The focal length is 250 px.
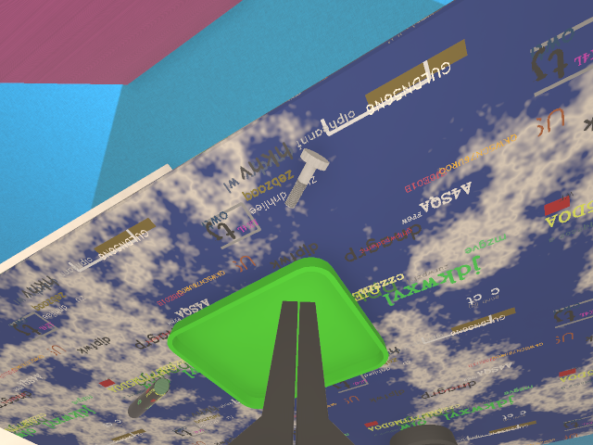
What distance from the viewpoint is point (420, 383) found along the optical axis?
0.303 meters

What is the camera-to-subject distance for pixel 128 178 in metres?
1.150

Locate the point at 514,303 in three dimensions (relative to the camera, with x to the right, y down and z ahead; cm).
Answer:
(20.8, 7.7, 24.3)

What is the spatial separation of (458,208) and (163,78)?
1.130 m

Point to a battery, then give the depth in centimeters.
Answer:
[148,398], 28.5 centimeters

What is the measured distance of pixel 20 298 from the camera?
0.777ft

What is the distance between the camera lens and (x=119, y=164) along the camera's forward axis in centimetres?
112.1

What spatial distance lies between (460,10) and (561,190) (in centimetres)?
15.0

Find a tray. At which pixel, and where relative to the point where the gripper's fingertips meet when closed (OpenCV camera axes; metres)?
[253, 326], offset (-0.043, 0.067, 0.156)

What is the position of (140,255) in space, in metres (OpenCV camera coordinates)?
(-0.132, 0.028, 0.215)

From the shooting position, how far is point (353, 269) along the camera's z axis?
0.223 metres

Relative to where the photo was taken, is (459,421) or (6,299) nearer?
(6,299)

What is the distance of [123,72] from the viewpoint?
859 millimetres

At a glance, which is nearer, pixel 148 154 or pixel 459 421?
pixel 459 421

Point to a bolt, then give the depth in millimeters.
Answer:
[306,174], 169 millimeters

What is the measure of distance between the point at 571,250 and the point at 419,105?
190 millimetres

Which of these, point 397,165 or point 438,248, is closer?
point 397,165

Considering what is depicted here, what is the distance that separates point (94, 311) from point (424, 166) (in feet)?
1.045

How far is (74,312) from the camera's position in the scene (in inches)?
9.69

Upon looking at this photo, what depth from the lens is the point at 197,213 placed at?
0.197m
